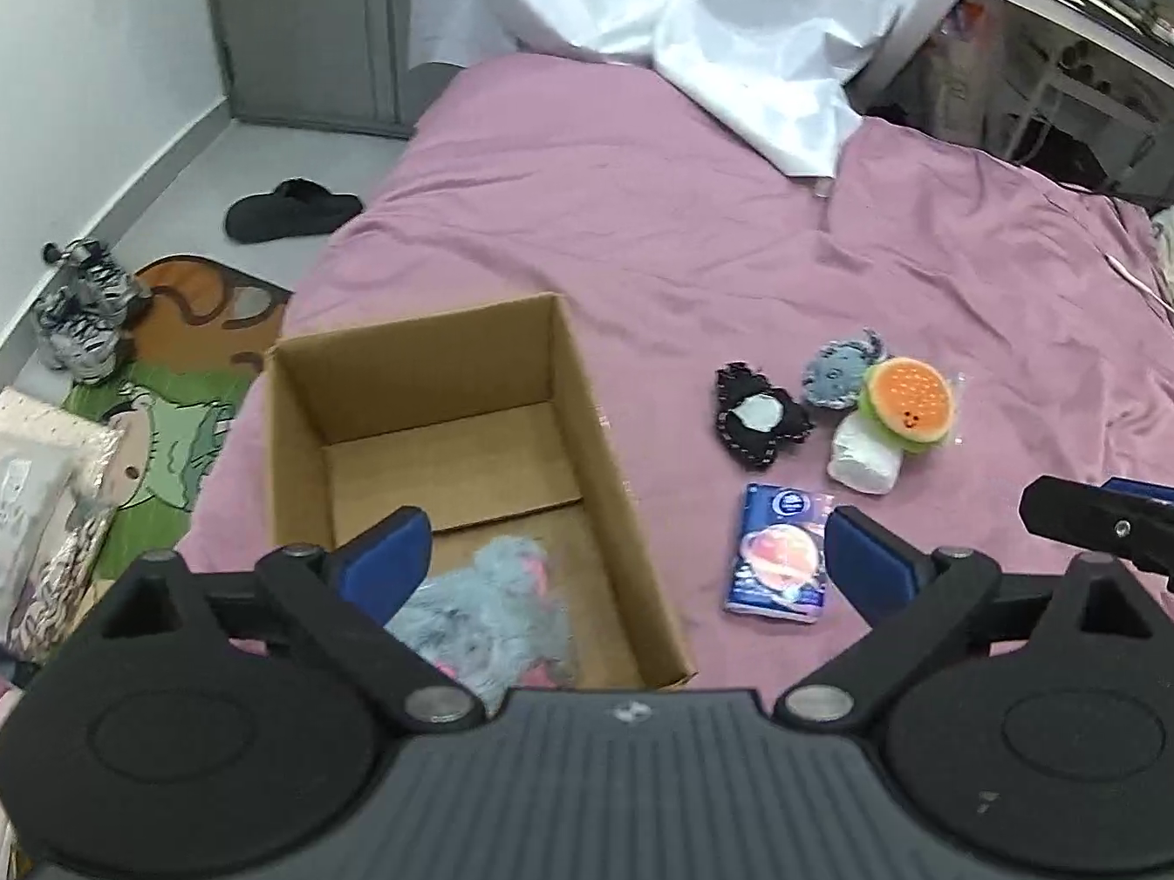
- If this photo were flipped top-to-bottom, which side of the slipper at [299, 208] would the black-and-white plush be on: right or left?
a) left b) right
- b
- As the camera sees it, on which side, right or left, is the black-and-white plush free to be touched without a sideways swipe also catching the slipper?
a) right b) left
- a
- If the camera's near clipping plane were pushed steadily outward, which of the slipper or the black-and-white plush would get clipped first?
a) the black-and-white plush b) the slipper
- a
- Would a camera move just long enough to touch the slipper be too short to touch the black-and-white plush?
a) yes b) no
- b
